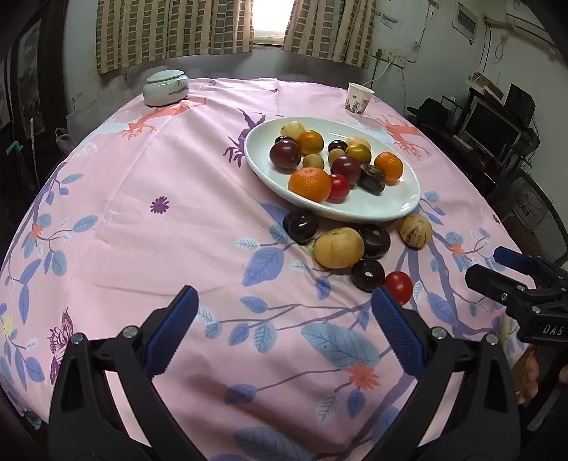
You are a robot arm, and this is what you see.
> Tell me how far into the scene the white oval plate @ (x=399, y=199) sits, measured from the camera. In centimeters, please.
Looks like 27 centimeters.
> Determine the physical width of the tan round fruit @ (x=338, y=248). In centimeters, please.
Something like 5 centimeters.
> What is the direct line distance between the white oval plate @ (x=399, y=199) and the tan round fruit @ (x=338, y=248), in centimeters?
The distance is about 16 centimeters.
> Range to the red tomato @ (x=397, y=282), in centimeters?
17 centimeters, roughly.
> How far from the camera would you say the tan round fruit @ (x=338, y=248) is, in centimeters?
About 18 centimeters.
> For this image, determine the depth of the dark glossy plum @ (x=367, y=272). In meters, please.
Around 0.18 meters.
